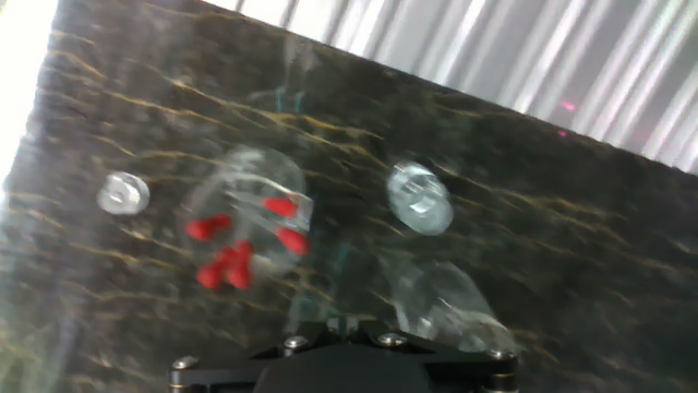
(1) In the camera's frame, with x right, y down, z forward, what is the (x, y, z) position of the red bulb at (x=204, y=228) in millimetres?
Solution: -142, 35, 473
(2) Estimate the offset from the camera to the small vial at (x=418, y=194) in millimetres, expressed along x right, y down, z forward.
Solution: 64, 3, 477
